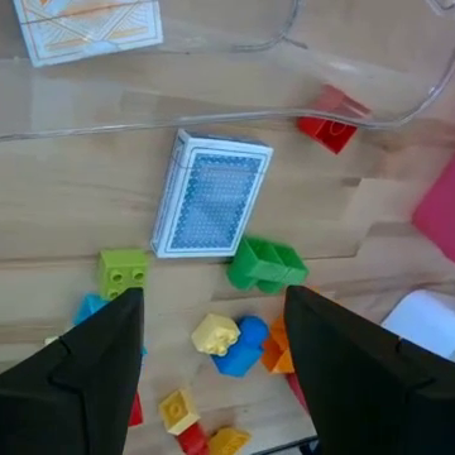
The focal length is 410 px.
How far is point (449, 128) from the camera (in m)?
0.360
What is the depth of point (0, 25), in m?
0.199
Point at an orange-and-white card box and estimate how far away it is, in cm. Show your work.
Location: (72, 29)
Endpoints: (23, 33), (162, 33)
Apparent span = 162 - 23 = 139 px
Real span ≈ 6.6 cm
Depth = focal length × real span / apparent span = 410 × 6.6 / 139 = 19.5 cm
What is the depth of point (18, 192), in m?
0.250
